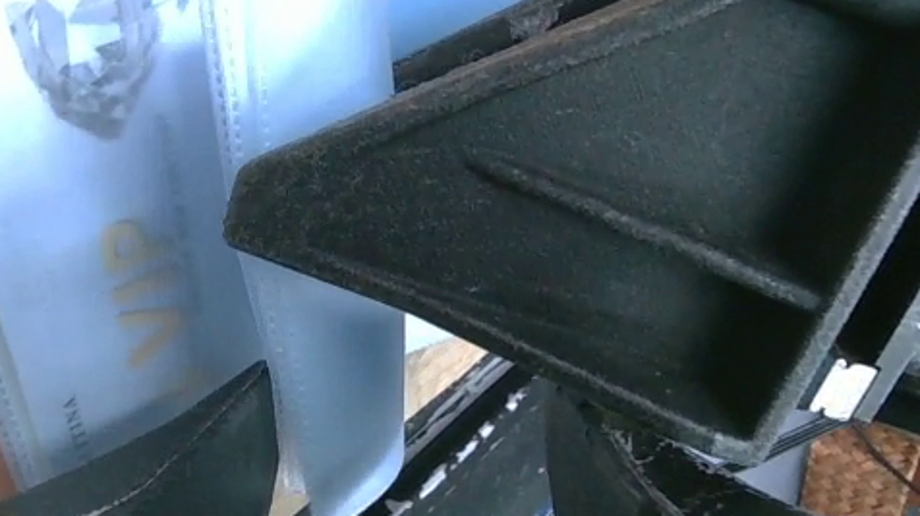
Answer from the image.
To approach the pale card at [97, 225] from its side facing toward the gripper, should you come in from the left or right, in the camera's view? right
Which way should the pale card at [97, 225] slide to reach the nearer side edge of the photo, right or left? left
